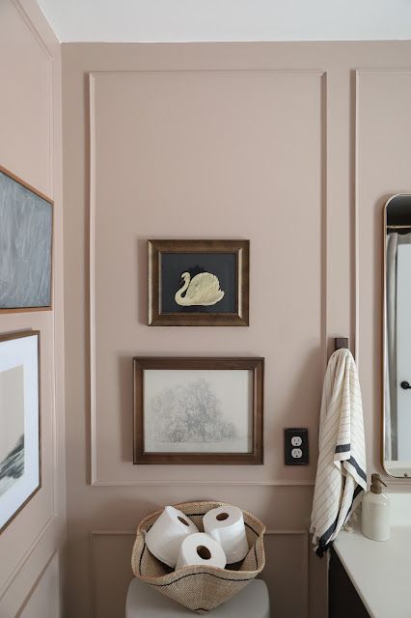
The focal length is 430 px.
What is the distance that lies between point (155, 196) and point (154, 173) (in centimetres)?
9

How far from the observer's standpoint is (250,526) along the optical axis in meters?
1.57

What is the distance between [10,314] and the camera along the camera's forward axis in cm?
117

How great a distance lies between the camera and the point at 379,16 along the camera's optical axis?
1472 mm

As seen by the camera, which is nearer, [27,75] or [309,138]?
[27,75]

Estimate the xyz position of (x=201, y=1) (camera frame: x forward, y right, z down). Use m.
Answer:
(1.39, -0.01, -0.99)

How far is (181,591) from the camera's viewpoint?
1.30 meters

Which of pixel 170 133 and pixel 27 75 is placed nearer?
pixel 27 75

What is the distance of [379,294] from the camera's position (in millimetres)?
1610

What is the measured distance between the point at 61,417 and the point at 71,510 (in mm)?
362

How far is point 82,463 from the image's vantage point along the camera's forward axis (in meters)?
1.64

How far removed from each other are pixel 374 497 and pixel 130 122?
5.26ft

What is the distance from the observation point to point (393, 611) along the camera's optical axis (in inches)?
45.7

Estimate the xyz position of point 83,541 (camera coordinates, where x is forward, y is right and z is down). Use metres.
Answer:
(1.65, -0.46, 0.88)

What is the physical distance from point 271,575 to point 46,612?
812 mm

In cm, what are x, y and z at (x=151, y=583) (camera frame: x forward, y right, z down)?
(130, -16, 82)

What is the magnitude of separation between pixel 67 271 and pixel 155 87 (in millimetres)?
754

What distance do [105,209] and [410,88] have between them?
1.20 metres

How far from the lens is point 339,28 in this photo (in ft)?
5.02

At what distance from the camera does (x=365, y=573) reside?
52.3 inches
